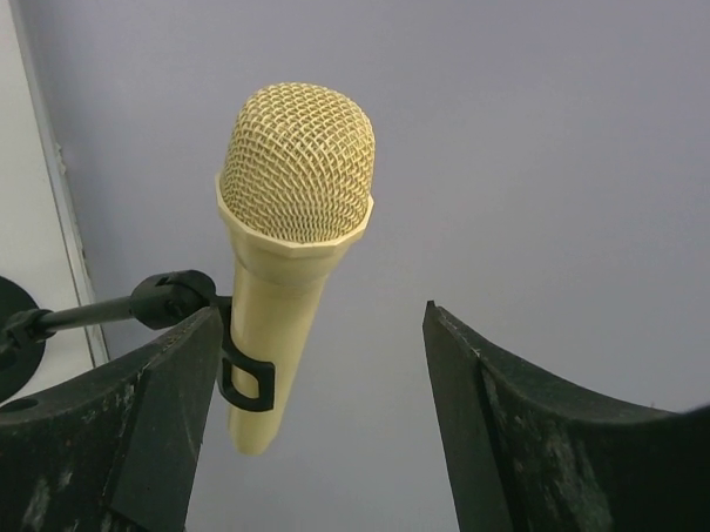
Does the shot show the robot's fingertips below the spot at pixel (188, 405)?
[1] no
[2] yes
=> 1
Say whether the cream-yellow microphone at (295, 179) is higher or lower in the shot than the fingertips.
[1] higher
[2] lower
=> 1
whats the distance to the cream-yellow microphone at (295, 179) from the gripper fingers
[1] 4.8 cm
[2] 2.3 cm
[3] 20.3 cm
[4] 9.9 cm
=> 1
